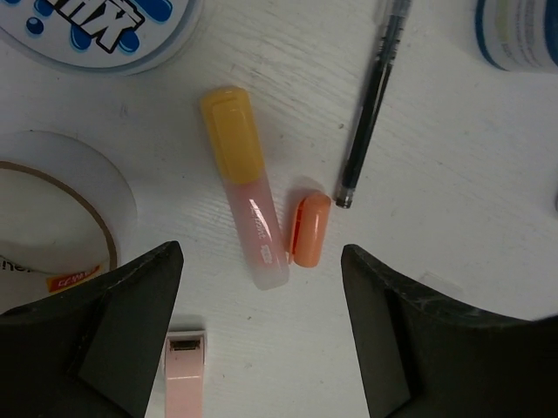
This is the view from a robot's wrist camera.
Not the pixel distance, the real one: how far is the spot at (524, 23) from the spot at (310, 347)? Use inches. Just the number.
9.0

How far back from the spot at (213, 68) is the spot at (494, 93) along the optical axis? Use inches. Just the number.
1.3

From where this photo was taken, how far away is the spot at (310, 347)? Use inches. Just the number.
10.0

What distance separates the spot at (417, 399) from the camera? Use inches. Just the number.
2.9

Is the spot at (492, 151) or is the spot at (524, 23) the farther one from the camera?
spot at (492, 151)

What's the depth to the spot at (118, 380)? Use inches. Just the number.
3.6

